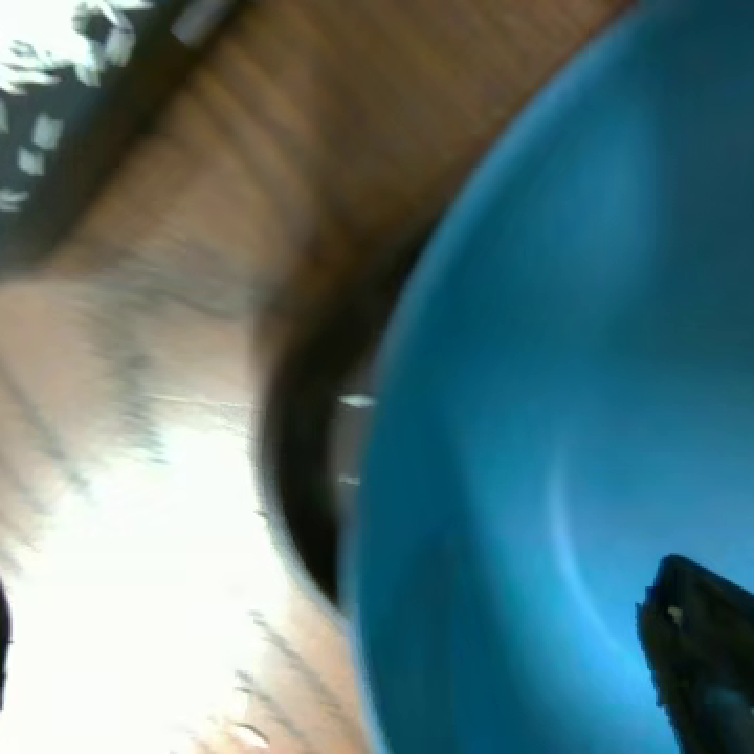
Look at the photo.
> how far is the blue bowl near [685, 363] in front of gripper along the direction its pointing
approximately 0.059 metres
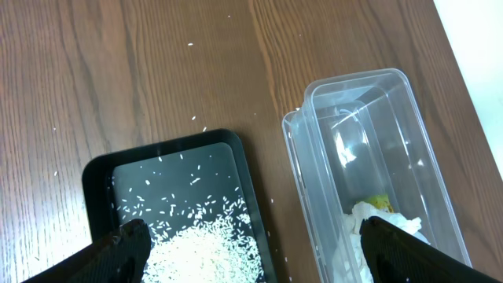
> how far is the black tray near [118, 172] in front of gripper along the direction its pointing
approximately 0.203 metres
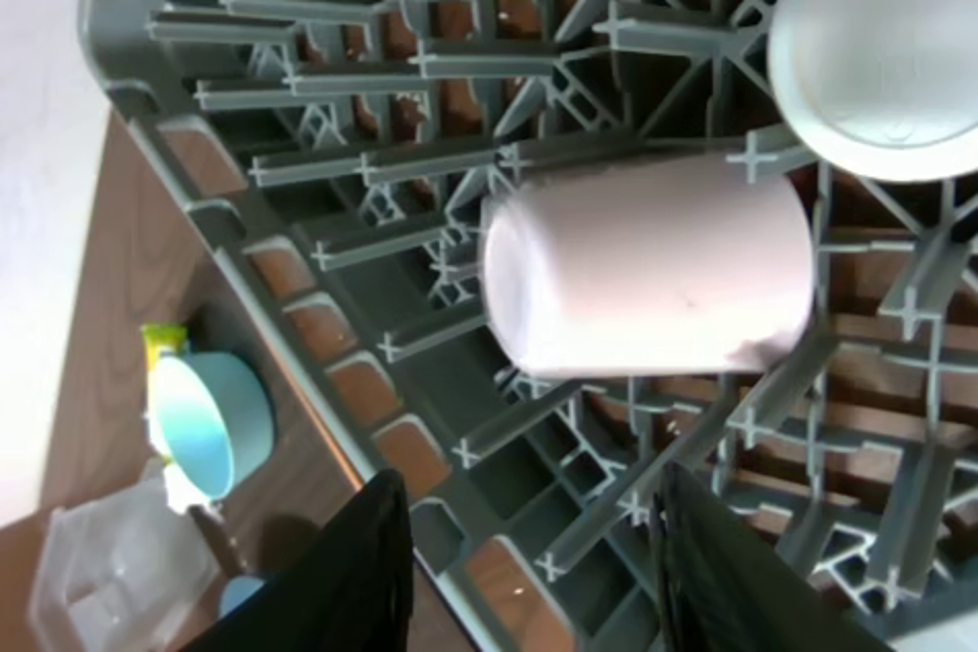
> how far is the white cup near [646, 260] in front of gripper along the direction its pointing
approximately 0.101 metres
